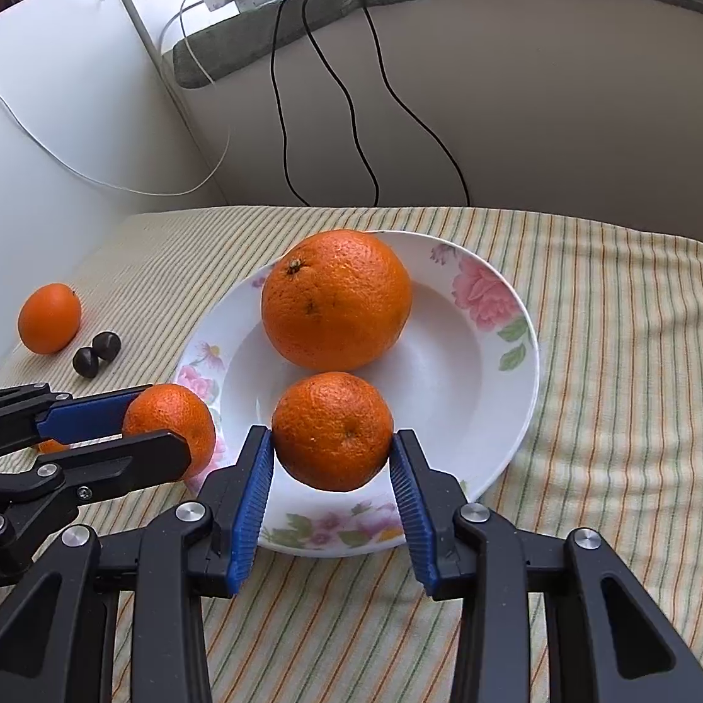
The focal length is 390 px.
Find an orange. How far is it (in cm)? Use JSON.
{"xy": [337, 299], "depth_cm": 16.2}
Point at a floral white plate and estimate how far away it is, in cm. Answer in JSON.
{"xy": [459, 376], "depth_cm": 17.3}
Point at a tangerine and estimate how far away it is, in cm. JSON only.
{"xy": [172, 407], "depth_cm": 13.1}
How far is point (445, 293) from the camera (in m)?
0.20
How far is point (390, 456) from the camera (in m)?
0.12
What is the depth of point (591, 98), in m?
0.25
